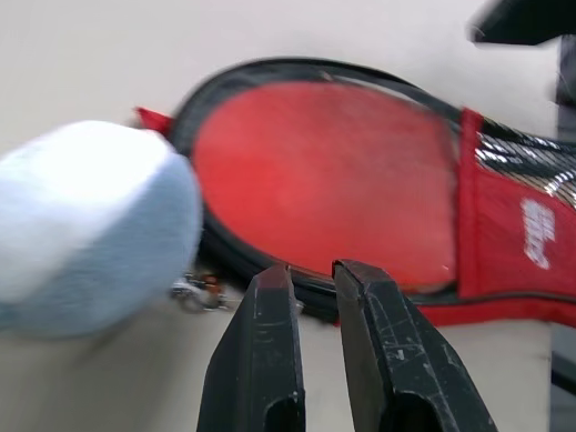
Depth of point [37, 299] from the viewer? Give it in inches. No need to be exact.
5 inches

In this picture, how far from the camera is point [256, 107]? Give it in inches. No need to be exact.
9 inches

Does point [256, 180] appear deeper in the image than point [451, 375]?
yes

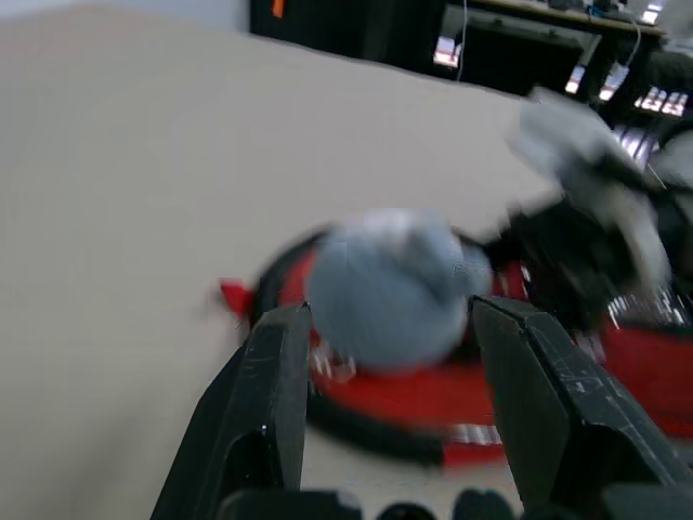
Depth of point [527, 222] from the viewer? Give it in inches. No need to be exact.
8 inches

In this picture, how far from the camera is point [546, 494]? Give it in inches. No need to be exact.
3 inches

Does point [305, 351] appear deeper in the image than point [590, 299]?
no

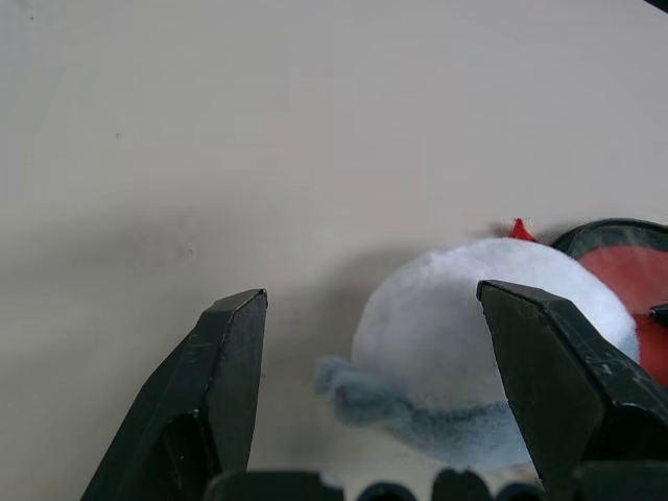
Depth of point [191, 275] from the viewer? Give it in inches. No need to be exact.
6 inches

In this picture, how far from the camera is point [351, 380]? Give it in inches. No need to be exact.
4 inches

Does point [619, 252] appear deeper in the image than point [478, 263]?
yes

